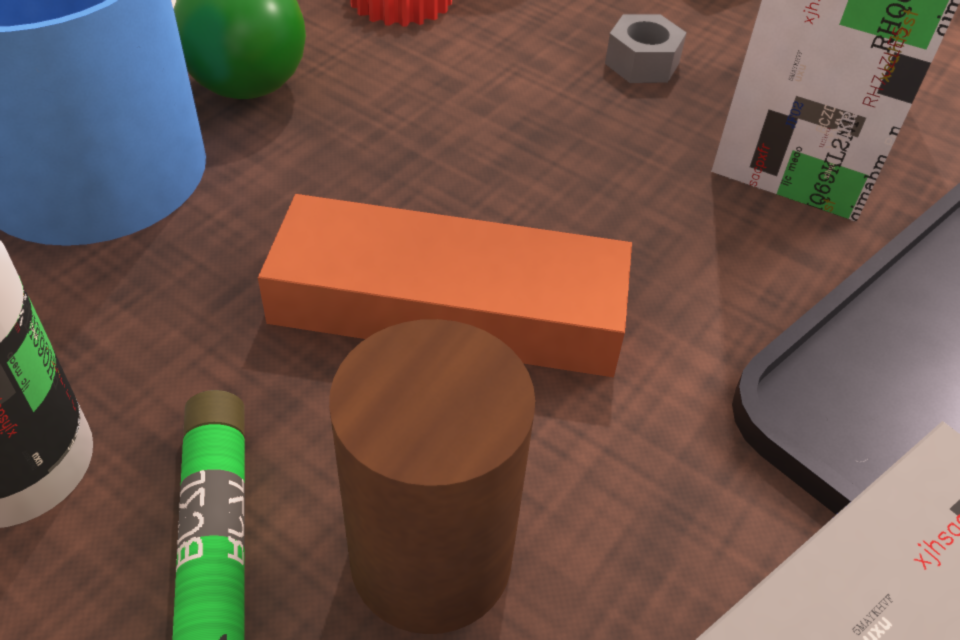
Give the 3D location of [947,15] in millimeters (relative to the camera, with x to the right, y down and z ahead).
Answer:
(158, -103, 316)

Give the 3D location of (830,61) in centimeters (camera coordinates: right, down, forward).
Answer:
(12.9, -9.5, 34.6)

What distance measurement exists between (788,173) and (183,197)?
0.808ft

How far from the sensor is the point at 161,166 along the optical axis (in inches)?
14.03

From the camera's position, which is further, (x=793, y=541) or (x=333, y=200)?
(x=333, y=200)

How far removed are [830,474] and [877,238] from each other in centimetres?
13.1

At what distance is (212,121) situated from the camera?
1.353 ft

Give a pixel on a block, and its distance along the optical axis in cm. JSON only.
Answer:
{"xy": [450, 279], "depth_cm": 32.1}

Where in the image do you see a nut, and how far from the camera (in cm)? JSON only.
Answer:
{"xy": [645, 57], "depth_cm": 43.5}

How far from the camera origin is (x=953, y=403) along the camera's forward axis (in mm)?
323

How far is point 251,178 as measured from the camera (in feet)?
1.275

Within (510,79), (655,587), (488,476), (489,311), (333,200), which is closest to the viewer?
(488,476)

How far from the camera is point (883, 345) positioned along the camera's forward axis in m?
0.339

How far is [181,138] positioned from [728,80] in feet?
0.836

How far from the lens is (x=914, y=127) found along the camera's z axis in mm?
432

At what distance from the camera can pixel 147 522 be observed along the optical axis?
283 millimetres

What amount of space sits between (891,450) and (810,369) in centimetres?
3.8

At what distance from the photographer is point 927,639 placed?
20.0 centimetres
